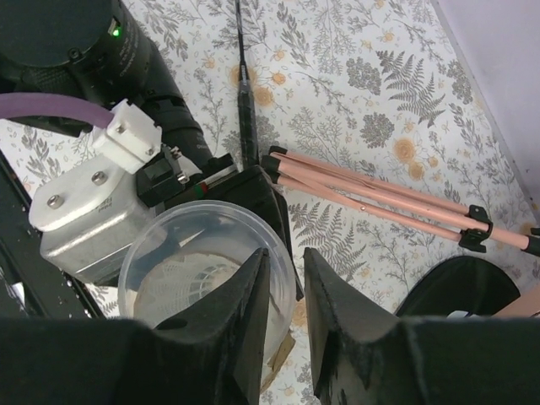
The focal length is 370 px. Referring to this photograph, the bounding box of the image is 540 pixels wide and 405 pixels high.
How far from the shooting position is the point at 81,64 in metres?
0.16

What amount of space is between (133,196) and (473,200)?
63.4cm

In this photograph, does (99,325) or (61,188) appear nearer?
(99,325)

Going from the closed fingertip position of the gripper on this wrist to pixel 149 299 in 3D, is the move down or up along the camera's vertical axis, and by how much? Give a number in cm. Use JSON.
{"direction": "down", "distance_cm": 2.0}

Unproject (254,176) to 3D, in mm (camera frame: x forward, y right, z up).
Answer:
(182, -8, 13)

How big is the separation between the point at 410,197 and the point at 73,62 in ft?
1.50

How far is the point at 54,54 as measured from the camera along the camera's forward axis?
160 millimetres

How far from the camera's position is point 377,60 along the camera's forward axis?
0.60 m

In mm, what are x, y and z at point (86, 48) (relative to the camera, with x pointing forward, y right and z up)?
(160, -79, 66)

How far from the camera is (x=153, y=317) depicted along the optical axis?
151mm

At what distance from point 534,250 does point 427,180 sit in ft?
0.63

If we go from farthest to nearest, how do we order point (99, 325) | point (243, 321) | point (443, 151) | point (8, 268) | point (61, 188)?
point (443, 151), point (8, 268), point (61, 188), point (243, 321), point (99, 325)

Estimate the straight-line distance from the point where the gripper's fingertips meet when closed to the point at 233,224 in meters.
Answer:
0.03

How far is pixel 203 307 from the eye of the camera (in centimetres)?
8.4

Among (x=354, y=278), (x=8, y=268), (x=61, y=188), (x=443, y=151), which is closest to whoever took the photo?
(x=61, y=188)

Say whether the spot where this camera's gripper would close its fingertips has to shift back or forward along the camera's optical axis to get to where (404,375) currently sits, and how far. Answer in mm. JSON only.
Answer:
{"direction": "back", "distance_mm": 115}

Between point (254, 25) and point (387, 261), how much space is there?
0.43 metres

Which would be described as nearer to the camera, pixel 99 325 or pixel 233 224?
pixel 99 325

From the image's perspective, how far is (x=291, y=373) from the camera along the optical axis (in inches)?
21.71

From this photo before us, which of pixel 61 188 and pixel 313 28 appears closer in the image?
pixel 61 188

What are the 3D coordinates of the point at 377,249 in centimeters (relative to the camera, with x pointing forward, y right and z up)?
(58.7, 17.6, -7.6)

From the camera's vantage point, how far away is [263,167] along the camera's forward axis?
517 mm

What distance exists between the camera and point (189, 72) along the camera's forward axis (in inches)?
21.26

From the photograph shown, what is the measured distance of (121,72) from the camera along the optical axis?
0.19 metres

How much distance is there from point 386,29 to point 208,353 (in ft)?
2.19

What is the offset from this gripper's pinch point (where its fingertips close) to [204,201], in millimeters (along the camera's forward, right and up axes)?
(17, -36, 21)

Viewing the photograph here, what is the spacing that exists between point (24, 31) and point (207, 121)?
1.259ft
